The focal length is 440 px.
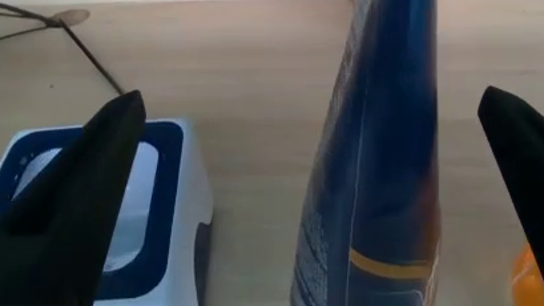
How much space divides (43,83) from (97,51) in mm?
60

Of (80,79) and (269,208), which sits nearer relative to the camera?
(269,208)

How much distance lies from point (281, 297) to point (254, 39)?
262 millimetres

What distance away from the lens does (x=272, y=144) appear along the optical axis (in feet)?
0.989

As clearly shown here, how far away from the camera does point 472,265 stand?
22.2cm

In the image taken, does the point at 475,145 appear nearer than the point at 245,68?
Yes

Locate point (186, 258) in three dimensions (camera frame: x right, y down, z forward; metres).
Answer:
(-0.035, 0.043, 0.183)

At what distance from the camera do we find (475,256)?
0.225m

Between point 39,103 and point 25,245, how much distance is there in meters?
0.335

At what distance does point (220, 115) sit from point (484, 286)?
208 mm

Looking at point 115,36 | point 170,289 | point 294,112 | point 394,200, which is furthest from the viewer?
point 115,36

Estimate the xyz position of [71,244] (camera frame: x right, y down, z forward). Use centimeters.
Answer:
(-3.6, 1.6, 7.9)

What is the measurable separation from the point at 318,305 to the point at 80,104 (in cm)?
29.0

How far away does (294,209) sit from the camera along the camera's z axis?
0.258 metres

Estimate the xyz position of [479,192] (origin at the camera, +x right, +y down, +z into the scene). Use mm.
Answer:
(122, 23, 253)

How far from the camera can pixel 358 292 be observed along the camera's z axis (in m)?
0.119

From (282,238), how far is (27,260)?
182 mm

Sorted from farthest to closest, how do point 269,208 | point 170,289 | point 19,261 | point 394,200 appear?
1. point 269,208
2. point 170,289
3. point 394,200
4. point 19,261

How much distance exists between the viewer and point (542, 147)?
92mm

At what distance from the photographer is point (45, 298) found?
0.072 meters

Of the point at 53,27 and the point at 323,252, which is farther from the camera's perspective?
the point at 53,27

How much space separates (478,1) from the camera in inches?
16.02

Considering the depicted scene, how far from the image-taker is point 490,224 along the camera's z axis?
0.779ft
